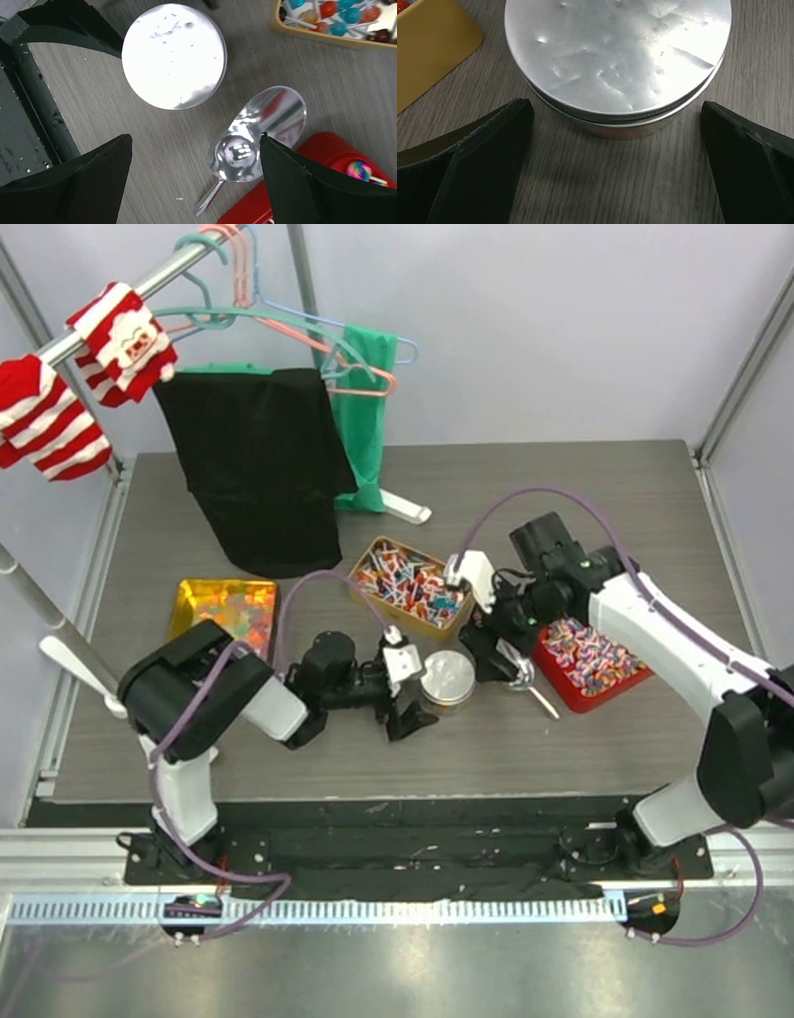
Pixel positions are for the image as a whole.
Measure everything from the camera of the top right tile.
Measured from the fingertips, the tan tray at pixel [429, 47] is 9.9 cm away.
